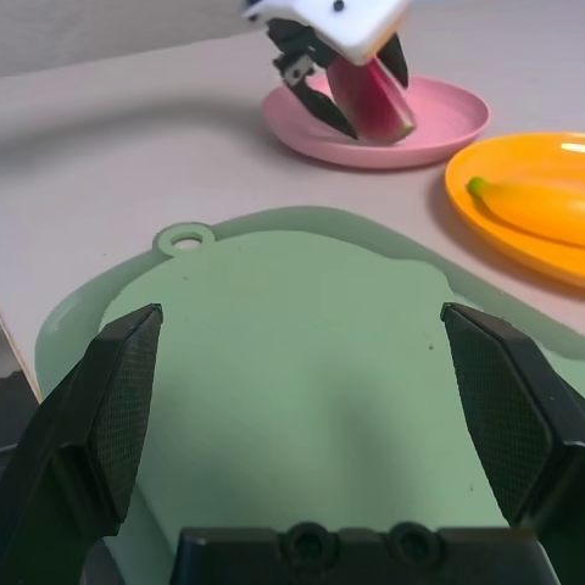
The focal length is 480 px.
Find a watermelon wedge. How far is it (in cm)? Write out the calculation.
Location: (368, 96)
Opposite edges: (346, 115), (395, 80)
Size in the image = √((395 - 346)² + (115 - 80)²) = 60 px
Actual size ≈ 4.4 cm
Depth = focal length · actual size / size in the image = 480 · 4.4 / 60 = 35.2 cm
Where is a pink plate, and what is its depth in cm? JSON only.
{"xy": [452, 115], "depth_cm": 43.9}
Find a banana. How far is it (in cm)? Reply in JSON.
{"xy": [574, 216], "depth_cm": 27.4}
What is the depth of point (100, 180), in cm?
38.3
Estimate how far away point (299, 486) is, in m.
0.182
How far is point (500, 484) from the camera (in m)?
0.095
